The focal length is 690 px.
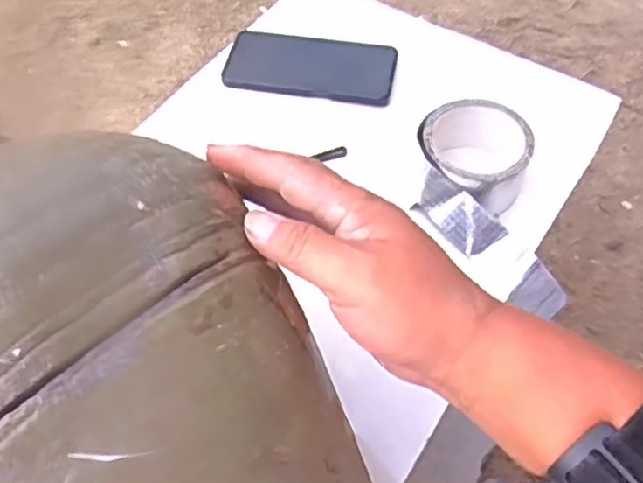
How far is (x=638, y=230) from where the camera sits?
3.330 feet

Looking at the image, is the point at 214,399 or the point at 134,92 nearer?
the point at 214,399

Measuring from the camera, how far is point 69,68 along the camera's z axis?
49.02 inches

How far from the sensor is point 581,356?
297 millimetres

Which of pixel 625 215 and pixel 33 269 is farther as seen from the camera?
pixel 625 215

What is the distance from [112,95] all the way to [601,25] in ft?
2.99

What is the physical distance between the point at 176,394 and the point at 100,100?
3.390 ft

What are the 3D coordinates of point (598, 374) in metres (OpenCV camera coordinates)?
(0.117, 0.057, 0.292)

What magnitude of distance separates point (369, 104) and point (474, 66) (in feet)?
0.38

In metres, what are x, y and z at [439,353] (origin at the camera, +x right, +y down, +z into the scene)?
(0.053, 0.050, 0.306)

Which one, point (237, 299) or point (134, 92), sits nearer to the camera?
point (237, 299)

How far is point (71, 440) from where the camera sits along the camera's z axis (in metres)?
0.25

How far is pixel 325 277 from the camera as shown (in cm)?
30.5

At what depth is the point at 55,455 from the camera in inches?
9.80

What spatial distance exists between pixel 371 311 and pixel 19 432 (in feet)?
0.48

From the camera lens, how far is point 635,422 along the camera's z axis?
0.28 meters

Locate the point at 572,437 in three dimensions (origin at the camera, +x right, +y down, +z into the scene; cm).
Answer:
(10.7, 8.3, 29.3)

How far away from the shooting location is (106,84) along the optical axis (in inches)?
47.97

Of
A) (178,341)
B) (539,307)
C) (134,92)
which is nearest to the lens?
(178,341)

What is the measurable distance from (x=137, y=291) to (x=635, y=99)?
1.13m

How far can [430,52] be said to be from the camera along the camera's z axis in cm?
69.3

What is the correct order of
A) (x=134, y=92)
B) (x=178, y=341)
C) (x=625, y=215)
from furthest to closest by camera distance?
(x=134, y=92) → (x=625, y=215) → (x=178, y=341)

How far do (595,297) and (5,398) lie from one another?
2.826ft
